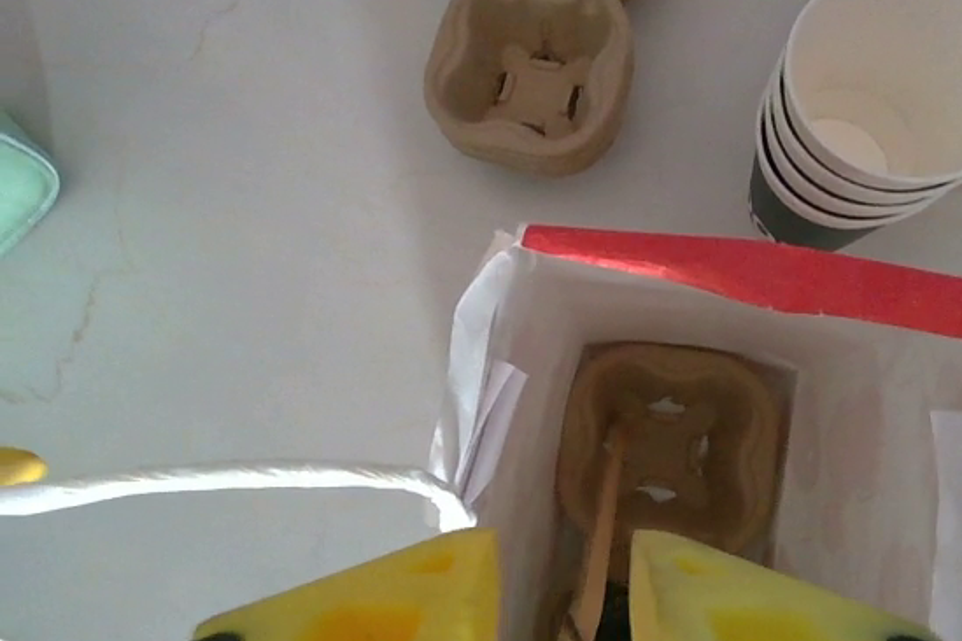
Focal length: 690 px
**Question:** On the image's horizontal axis, does the brown carrier seen at (675, 440) fall left or right of the stacked cups seen at (894, 107)?
**Answer:** left

**Question:** What vertical direction in the picture is the stacked cups seen at (894, 107) from the wooden stirrer seen at (600, 536), up or down?
**Answer:** up

**Question:** Keeping the wooden stirrer seen at (600, 536) where it is, which way must the stacked cups seen at (894, 107) be moved to reach it, right or left?
**Answer:** left

**Question:** As the frame is displayed, does the brown carrier seen at (675, 440) sit down or up from the stacked cups seen at (894, 107)?
**Answer:** down

